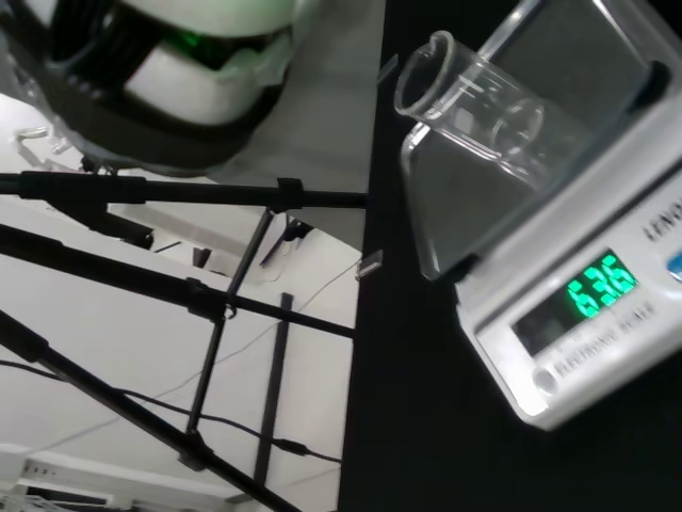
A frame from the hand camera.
camera distance: the spot at [190, 486] less than the spot at [312, 259]? Answer: Yes
The spot at [612, 251] — depth? Answer: The range from the camera to the spot at [612, 251] is 35 cm.
Find the depth of the spot at [607, 350]. Answer: From the viewpoint of this photo, the spot at [607, 350] is 35 cm away.
From where the camera sits, does the spot at [32, 302] lie nearer than the spot at [624, 95]? Answer: No
Camera distance of the spot at [323, 362]? Answer: Relative to the camera, the spot at [323, 362] sits at a depth of 244 cm.
Please give distance of the spot at [32, 302] from the spot at [312, 259]. Answer: The segment joining the spot at [32, 302] and the spot at [312, 259] has a length of 107 cm.
